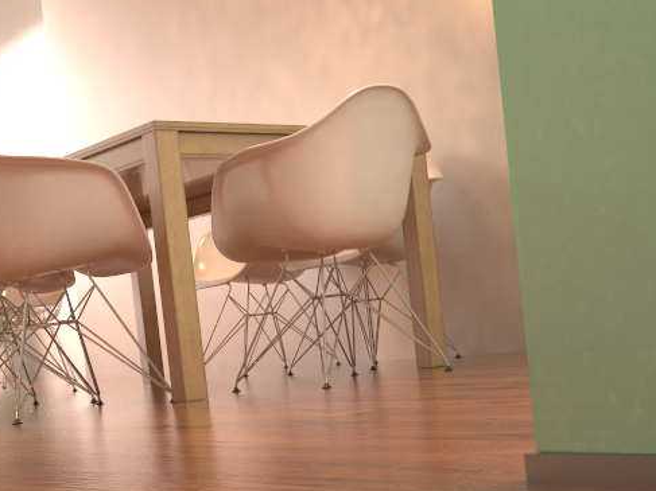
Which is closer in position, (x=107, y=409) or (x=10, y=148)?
(x=107, y=409)

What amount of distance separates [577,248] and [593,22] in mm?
201

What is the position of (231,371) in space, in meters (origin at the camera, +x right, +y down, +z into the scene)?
(-0.50, 0.65, 6.14)

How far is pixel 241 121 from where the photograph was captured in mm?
6290

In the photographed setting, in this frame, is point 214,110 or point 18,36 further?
point 18,36

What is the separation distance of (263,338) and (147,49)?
190cm

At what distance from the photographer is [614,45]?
3.45 feet

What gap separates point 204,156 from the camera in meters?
3.60

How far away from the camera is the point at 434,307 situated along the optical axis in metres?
4.05

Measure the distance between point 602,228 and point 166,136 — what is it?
2.57m

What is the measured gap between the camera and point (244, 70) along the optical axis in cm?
624

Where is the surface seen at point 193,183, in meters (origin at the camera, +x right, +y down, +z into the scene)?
(-0.52, -0.23, 4.74)

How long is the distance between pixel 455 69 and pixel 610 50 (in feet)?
13.1

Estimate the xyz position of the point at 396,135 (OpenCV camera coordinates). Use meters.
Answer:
(0.21, -0.33, 3.63)

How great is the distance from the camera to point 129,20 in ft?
23.5

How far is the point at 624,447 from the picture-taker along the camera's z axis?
105 centimetres

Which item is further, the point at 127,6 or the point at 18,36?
the point at 18,36

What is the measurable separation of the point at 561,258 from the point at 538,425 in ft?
0.54

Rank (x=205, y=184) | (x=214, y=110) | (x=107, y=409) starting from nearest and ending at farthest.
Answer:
(x=107, y=409) → (x=205, y=184) → (x=214, y=110)

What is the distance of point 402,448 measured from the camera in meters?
1.56

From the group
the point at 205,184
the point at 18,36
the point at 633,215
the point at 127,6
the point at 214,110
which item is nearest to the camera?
the point at 633,215

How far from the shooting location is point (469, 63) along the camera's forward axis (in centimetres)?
492

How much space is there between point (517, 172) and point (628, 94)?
0.15m
